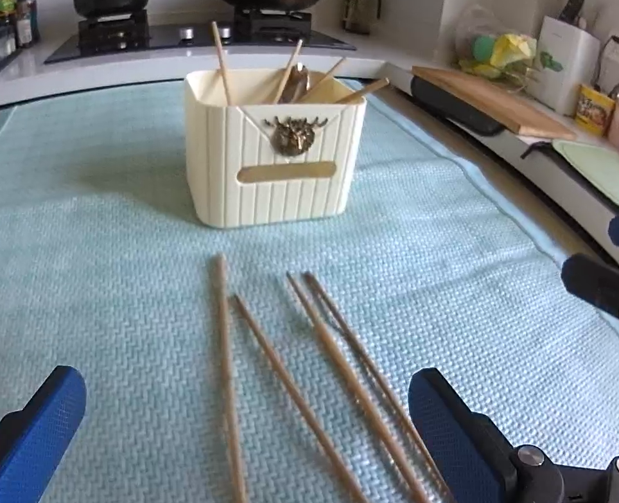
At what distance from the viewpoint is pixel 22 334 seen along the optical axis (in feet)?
0.796

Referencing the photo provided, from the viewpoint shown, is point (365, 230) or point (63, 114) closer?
point (365, 230)

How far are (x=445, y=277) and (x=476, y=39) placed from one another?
84.9 centimetres

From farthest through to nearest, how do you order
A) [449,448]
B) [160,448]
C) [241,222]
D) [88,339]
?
[241,222] → [88,339] → [160,448] → [449,448]

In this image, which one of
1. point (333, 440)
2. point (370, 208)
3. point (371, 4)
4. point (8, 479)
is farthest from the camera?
point (371, 4)

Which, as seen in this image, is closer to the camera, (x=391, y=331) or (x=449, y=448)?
(x=449, y=448)

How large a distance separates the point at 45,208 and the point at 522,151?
675 mm

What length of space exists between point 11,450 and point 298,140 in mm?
320

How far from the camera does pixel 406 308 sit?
334mm

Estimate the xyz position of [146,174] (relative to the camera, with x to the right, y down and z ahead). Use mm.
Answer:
(-194, -95, 443)

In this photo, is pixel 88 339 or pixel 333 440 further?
pixel 88 339

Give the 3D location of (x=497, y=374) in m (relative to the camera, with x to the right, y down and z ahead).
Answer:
(0.158, 0.098, 0.290)

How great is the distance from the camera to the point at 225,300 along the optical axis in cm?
30.1

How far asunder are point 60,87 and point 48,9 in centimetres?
61.5

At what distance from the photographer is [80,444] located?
0.194 m

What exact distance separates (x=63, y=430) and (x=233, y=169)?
0.284 metres

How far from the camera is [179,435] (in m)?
0.216

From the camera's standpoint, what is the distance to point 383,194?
18.72 inches

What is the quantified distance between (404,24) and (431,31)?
0.134 meters

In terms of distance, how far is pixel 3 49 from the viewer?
2.236 ft

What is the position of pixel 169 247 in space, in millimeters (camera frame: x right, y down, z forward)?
(-128, -4, 349)

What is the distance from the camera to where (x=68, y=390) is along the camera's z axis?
88mm

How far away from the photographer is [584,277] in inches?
5.62
